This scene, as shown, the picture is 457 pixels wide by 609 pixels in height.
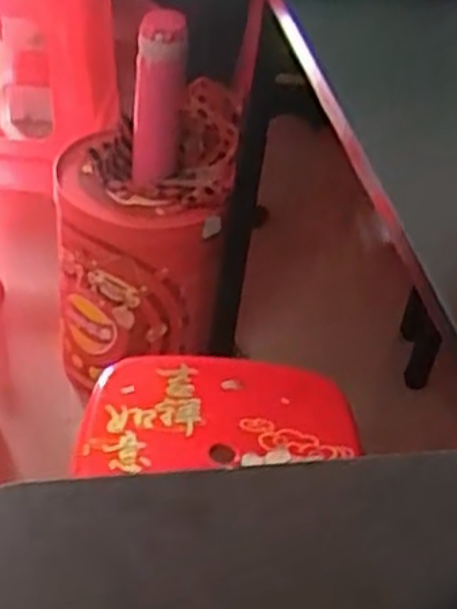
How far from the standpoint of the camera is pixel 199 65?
124.6 cm

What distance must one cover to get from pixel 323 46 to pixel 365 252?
0.836 metres

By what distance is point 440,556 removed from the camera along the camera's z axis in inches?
15.35

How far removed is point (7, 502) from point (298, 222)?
1441 millimetres

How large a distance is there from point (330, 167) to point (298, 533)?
1379 mm

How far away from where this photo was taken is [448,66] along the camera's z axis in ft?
3.097

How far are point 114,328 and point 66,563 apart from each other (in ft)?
3.089

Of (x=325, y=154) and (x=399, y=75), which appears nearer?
(x=399, y=75)

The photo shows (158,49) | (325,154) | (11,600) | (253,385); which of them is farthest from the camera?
(325,154)

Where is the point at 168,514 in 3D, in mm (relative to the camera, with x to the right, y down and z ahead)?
(-26, 90, 385)

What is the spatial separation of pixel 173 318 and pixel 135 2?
24.71 inches

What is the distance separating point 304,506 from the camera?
400 millimetres

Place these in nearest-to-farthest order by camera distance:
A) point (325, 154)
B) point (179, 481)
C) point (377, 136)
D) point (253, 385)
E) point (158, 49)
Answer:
point (179, 481), point (253, 385), point (377, 136), point (158, 49), point (325, 154)

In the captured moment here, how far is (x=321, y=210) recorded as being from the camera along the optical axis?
176.9 cm

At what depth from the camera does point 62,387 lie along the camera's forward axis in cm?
156.1

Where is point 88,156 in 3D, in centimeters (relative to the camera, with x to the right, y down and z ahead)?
(-19.1, -19.5, 127.3)

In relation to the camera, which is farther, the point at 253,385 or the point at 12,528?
the point at 253,385

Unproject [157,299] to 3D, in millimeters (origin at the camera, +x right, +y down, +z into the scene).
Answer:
(-100, -4, 1286)

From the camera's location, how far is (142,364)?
887 millimetres

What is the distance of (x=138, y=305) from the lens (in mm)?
1281

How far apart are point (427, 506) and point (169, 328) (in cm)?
94.5

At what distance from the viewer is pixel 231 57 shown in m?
1.257

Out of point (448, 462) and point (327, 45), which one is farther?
point (327, 45)
